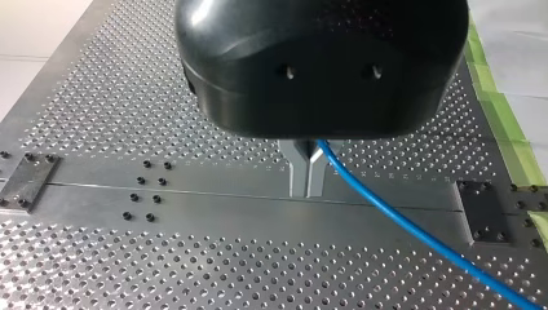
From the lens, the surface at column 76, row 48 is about 0.76 m away.
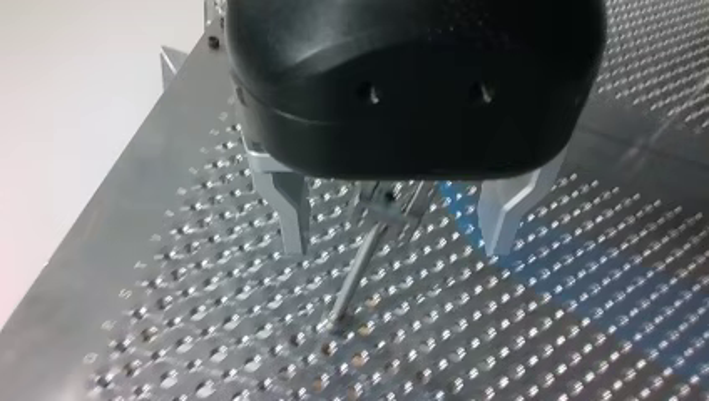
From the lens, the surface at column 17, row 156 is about 0.35 m away.
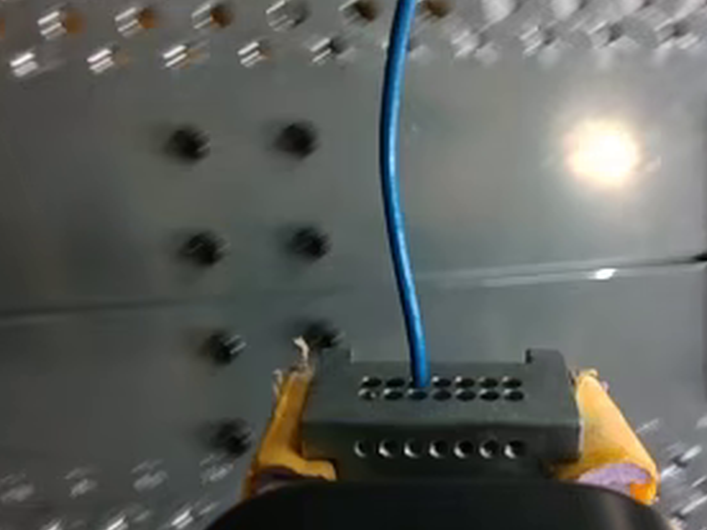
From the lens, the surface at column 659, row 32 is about 0.22 m away.
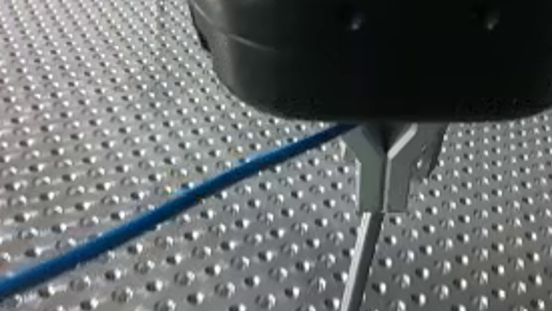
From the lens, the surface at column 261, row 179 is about 0.37 m away.
